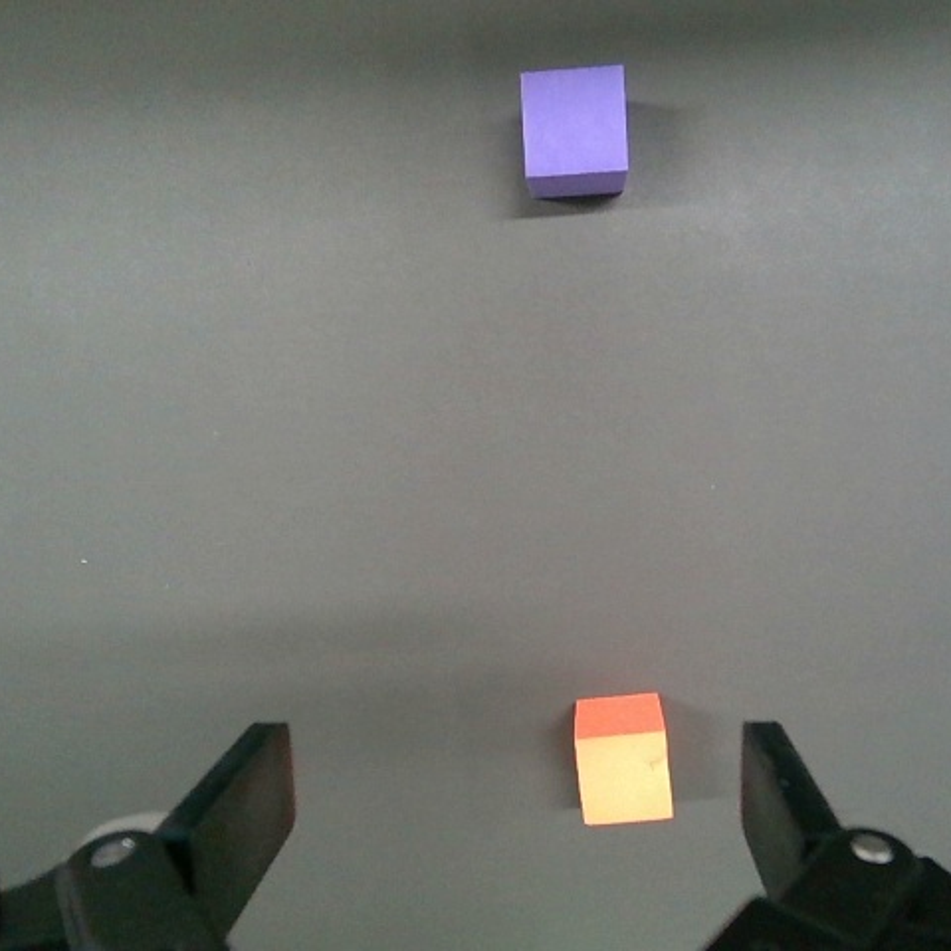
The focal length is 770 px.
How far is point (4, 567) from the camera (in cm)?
57.2
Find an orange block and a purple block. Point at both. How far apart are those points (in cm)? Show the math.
Orange block: pixel (621, 761), depth ≈ 51.6 cm
Purple block: pixel (575, 129), depth ≈ 46.1 cm
Gap across the image ≈ 40.3 cm
Depth gap = 51.6 - 46.1 = 5.5 cm
Total distance = sqrt(gap across the image^2 + depth gap^2) = sqrt(40.3^2 + 5.5^2) = 40.7 cm
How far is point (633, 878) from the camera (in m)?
0.589
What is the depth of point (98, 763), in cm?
59.2
